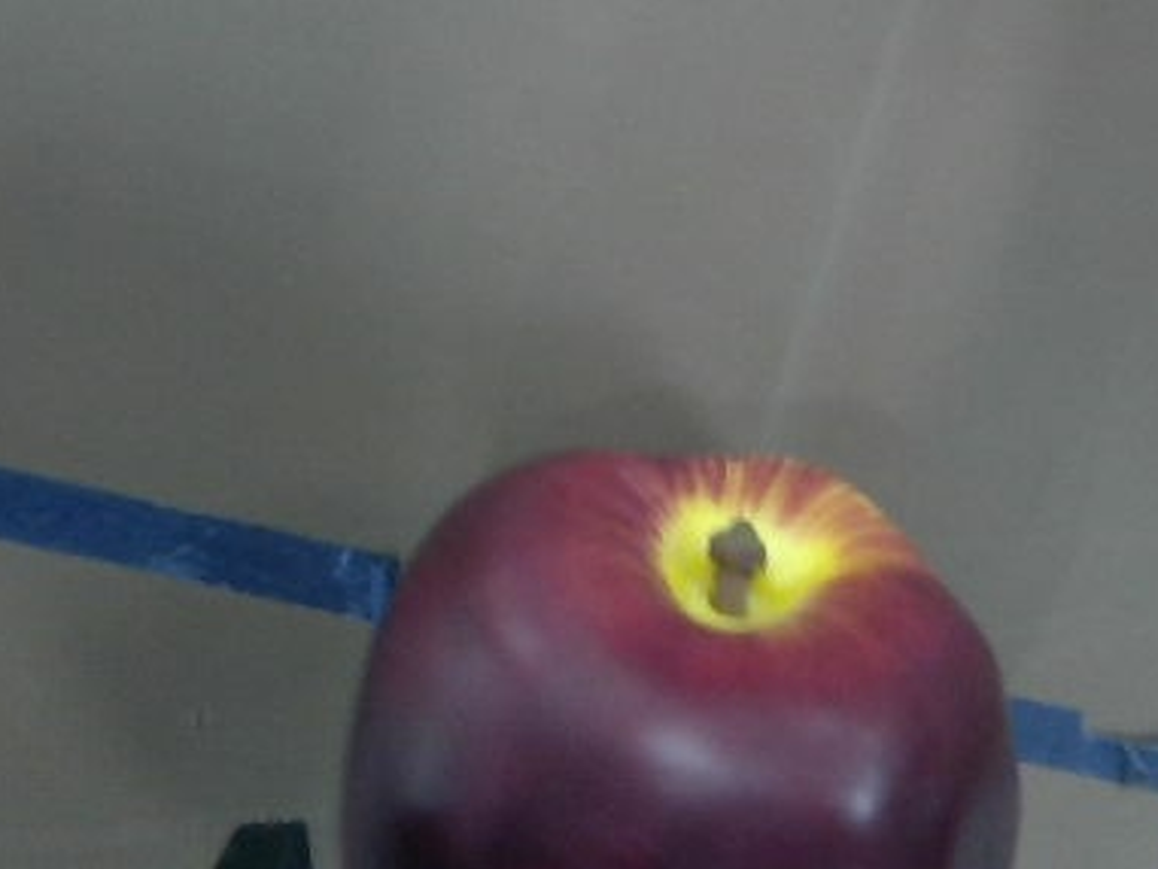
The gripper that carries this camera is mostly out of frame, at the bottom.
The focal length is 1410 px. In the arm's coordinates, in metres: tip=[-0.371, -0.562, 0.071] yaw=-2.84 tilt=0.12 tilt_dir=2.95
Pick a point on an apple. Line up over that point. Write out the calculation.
Apple: at (685, 779)
Going straight down, the gripper lands at: (731, 848)
Error right in the picture: about -0.007 m
Error up in the picture: about 0.013 m
Picture right, in the arm's axes = (cos(yaw), sin(yaw)) = (cos(-2.84), sin(-2.84)) = (-0.955, -0.297)
Picture up, in the arm's axes = (-sin(yaw), cos(yaw)) = (0.297, -0.955)
Move = error right * picture right + error up * picture up = -0.007 * (-0.955, -0.297) + 0.013 * (0.297, -0.955) = (0.011, -0.010) m
Target = tip + move = (-0.371, -0.562) + (0.011, -0.010) = (-0.360, -0.572) m
Length of the move = sqrt(0.011^2 + (-0.010)^2) = 0.015 m
Already lined up (within 0.02 m)? 0.015 < 0.02, so yes
